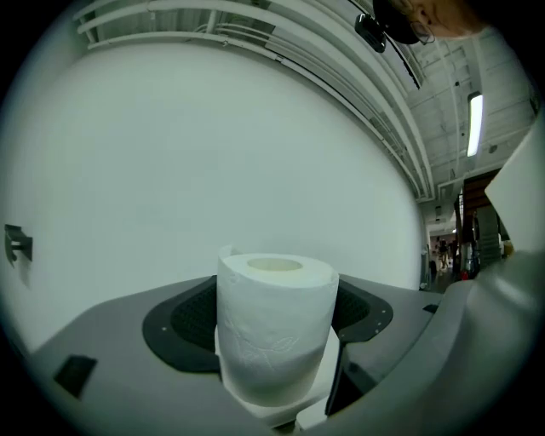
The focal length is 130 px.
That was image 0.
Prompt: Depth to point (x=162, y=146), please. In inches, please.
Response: 11.7 in

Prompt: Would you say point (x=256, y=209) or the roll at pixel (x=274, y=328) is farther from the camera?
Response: point (x=256, y=209)

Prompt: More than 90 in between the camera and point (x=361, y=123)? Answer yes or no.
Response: no

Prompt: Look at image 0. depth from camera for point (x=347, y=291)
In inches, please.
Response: 2.7 in

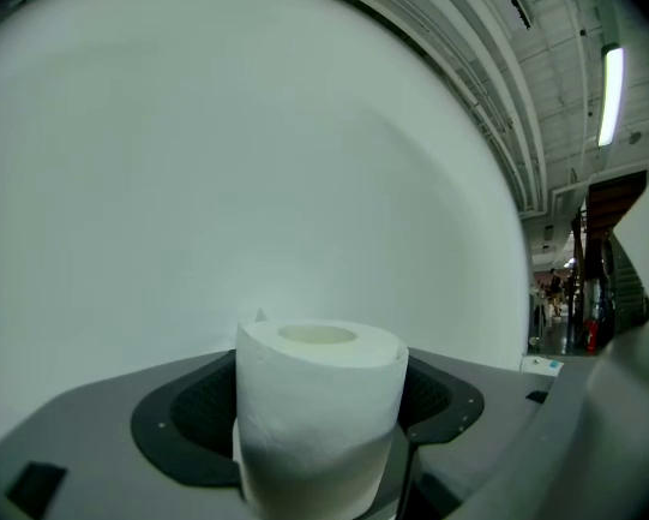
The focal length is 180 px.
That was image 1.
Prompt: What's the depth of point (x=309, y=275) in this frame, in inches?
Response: 5.5 in

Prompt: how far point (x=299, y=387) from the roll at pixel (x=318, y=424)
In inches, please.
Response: 0.8 in

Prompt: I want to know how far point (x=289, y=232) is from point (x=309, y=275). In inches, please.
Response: 1.5 in

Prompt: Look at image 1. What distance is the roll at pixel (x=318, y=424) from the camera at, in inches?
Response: 2.4 in

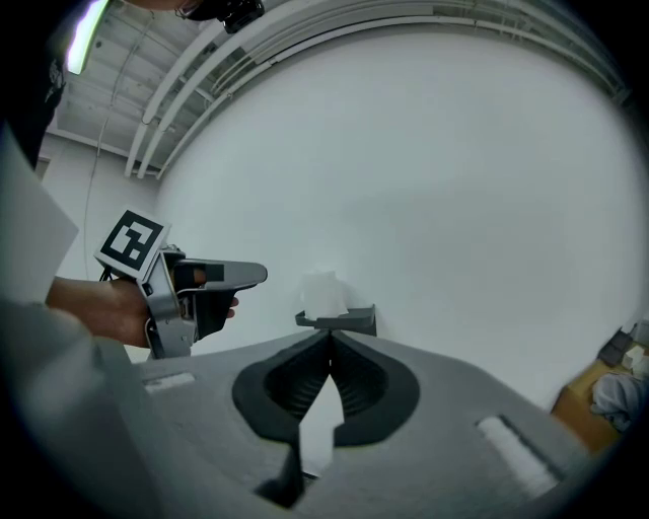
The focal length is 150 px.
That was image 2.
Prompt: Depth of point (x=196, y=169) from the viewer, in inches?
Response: 31.5 in

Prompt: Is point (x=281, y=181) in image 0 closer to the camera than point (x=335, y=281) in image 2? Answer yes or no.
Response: no

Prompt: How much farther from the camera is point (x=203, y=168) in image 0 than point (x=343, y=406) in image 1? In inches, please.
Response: 11.1 in

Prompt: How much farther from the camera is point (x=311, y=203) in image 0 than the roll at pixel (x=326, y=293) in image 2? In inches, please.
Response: 6.9 in

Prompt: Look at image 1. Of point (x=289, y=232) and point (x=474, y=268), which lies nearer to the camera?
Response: point (x=289, y=232)

